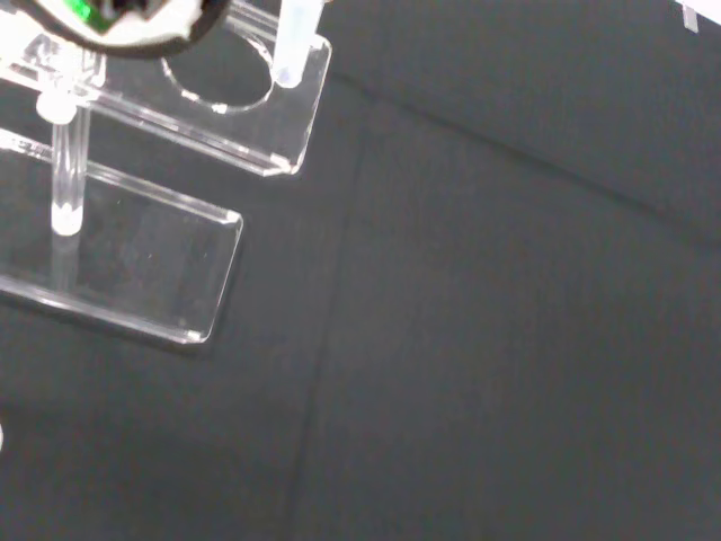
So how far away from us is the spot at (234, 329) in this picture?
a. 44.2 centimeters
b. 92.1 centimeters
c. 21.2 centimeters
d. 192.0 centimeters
a
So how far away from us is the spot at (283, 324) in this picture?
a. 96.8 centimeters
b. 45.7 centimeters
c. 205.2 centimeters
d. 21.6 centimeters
b
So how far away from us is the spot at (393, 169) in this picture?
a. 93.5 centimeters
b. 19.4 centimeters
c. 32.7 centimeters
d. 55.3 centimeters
d
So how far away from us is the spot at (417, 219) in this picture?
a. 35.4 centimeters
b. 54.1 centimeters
b
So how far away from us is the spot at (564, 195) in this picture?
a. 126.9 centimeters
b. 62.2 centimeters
b
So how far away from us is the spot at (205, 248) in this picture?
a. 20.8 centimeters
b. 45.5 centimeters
b
